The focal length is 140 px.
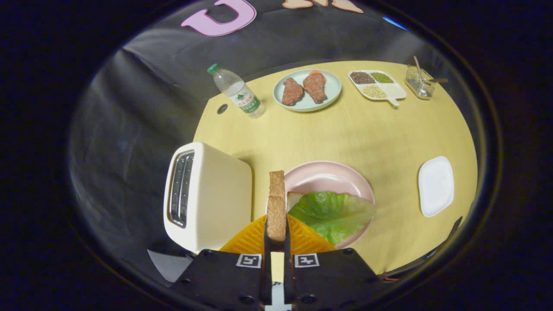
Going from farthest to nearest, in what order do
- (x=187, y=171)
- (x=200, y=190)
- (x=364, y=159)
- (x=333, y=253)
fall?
(x=364, y=159)
(x=187, y=171)
(x=200, y=190)
(x=333, y=253)

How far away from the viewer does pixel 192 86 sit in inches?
22.44

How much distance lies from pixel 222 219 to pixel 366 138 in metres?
0.355

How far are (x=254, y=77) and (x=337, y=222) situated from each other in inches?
30.41

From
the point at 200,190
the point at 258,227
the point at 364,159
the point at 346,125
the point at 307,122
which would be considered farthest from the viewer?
the point at 307,122

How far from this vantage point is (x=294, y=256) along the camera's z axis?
0.067 m

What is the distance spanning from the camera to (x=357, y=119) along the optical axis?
30.0cm

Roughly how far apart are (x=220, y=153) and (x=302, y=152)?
0.180m

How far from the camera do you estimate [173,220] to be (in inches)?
7.27

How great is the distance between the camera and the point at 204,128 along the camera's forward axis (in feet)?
1.724

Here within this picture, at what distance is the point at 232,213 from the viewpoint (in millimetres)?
250

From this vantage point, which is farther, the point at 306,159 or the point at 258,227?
the point at 306,159

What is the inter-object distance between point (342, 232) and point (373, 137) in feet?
0.790

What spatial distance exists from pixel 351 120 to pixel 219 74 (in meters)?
0.343

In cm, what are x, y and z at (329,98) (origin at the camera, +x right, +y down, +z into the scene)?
(13.4, -19.4, 33.4)

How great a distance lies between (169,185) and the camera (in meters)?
0.213

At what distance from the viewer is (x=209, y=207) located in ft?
0.661

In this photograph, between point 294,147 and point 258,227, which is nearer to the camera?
point 258,227

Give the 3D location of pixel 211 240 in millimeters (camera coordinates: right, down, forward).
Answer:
(-117, 155, 183)

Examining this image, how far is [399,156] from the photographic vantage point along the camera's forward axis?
232 millimetres

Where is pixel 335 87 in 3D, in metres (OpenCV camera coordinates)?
(0.161, -0.244, 0.339)

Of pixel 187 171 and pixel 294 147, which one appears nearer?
pixel 187 171

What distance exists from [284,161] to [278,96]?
0.240 meters
